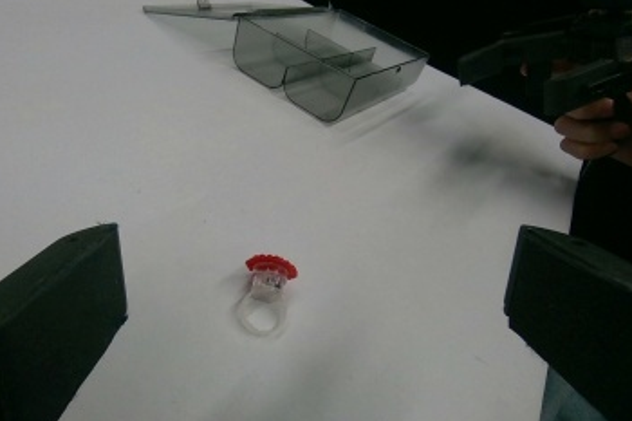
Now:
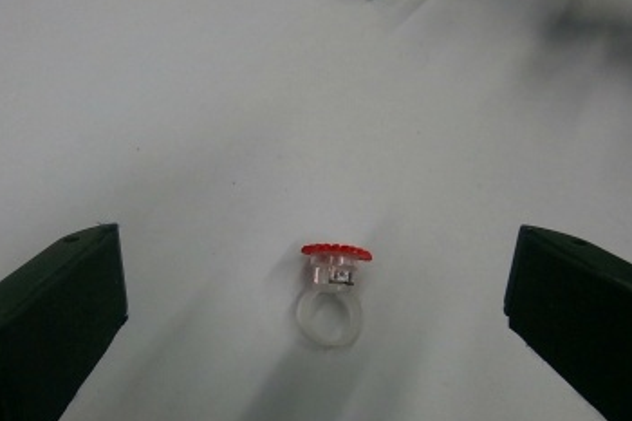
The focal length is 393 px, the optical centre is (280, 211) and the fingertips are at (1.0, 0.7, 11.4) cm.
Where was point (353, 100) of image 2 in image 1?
[303, 182]
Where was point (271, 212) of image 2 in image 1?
[228, 243]
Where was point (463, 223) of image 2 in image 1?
[378, 269]
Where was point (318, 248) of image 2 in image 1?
[258, 259]
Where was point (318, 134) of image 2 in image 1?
[274, 199]
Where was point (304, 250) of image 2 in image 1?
[247, 263]
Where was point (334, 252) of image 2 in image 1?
[270, 263]
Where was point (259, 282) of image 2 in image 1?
[211, 287]
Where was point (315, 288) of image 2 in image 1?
[253, 293]
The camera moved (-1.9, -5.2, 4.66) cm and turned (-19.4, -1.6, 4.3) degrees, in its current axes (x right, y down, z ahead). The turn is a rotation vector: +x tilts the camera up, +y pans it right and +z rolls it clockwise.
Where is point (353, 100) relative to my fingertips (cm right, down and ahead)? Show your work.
Match in image 1: (303, 182)
Lens distortion: small
Corrected for the turn = (303, 182) rotated by (19.4, 1.6, -4.3) degrees = (309, 37)
Disparity in y = 37 − 100 = -63 px
Pixels from centre = 37 − 211 = -174 px
Depth = (focal length × move down − pixels from centre × move ahead) / disparity = (393 × (-5.2) − (-174) × 4.66) / (-63) = (-2043.6 − (-810.84)) / (-63) = -1232.76 / (-63) = 19.6 cm
Right of the camera = (x − centre x) × depth / focal length = (353 − 280) × 19.6 / 393 = 3.6 cm
Down from the camera = (y − centre y) × depth / focal length = (100 − 211) × 19.6 / 393 = -5.5 cm
Offset = (right, down, depth) − fingertips = (3.6, -5.5, 19.6) − (1.0, 0.7, 11.4) = (2.6, -6.2, 8.2) cm
Would the fingertips close on that exact spot? no
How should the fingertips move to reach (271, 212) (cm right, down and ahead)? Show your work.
Match in image 1: (228, 243)
Lens distortion: small
Corrected for the turn = (228, 243) rotated by (19.4, 1.6, -4.3) degrees = (235, 111)
Disparity in y = 111 − 212 = -101 px
Pixels from centre = 111 − 211 = -100 px
Depth = (focal length × move down − pixels from centre × move ahead) / disparity = (393 × (-5.2) − (-100) × 4.66) / (-101) = (-2043.6 − (-466)) / (-101) = -1577.6 / (-101) = 15.6 cm
Right of the camera = (x − centre x) × depth / focal length = (271 − 280) × 15.6 / 393 = -0.4 cm
Down from the camera = (y − centre y) × depth / focal length = (212 − 211) × 15.6 / 393 = 0.0 cm
Offset = (right, down, depth) − fingertips = (-0.4, 0.0, 15.6) − (1.0, 0.7, 11.4) = (-1.4, -0.7, 4.2) cm
Would the fingertips close on that exact spot? no
